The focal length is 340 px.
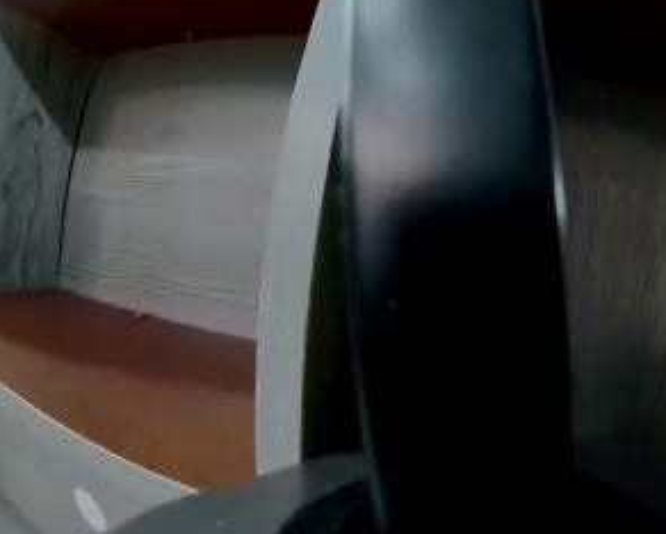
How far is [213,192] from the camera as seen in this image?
24.8 centimetres

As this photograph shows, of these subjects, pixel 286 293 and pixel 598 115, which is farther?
pixel 598 115

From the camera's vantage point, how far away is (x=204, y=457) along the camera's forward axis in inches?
4.14

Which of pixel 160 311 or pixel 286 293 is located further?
pixel 160 311

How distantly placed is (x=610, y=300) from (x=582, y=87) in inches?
5.26

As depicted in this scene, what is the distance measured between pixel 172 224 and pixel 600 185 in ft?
0.94

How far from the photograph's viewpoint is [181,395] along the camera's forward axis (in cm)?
14.7

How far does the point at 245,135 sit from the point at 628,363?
290mm

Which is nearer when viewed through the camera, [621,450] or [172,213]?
[621,450]

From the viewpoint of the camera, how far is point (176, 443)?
4.38 inches

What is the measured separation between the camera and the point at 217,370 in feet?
0.59

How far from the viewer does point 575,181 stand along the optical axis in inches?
6.20

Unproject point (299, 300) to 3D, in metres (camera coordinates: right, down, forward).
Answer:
(-0.007, 0.007, 0.077)

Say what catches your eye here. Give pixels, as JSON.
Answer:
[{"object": "shelf", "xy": [108, 375]}]

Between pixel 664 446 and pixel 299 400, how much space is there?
240 millimetres

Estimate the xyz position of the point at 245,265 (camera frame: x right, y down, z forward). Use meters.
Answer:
(-0.058, -0.001, 0.239)

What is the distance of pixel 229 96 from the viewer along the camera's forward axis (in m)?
0.24

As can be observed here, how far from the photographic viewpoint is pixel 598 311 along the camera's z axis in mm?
155
